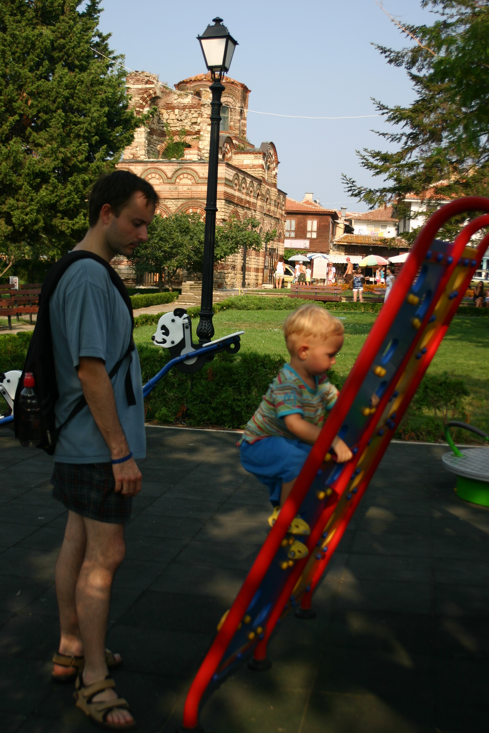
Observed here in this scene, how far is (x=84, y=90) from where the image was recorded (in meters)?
24.8

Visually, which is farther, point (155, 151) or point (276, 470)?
point (155, 151)

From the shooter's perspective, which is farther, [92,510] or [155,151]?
[155,151]

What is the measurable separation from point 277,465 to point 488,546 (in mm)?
2028

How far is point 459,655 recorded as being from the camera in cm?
268

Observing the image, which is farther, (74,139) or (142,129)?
(142,129)

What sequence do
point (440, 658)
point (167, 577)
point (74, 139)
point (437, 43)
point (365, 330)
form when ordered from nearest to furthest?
point (440, 658) → point (167, 577) → point (437, 43) → point (365, 330) → point (74, 139)

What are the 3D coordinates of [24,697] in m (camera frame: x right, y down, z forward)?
(-0.84, 1.27, 2.39)

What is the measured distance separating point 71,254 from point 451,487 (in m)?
3.80

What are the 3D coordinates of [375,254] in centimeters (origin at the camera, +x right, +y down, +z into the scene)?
(1498, -1281, 7144)

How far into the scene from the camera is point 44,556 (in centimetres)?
361

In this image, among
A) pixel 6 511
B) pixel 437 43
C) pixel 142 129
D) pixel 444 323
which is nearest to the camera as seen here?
pixel 444 323

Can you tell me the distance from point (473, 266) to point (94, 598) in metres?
1.79

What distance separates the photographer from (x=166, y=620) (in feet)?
9.70

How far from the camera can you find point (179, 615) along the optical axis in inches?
118

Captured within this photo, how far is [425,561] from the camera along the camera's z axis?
3604mm

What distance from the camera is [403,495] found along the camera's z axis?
15.6 feet

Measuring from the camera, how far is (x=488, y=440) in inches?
187

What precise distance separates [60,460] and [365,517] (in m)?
2.55

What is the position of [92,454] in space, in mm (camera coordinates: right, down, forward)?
(-558, 324, 2297)

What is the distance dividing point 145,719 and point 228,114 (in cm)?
4944

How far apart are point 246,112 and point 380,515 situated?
4839 centimetres

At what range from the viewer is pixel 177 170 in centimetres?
3609
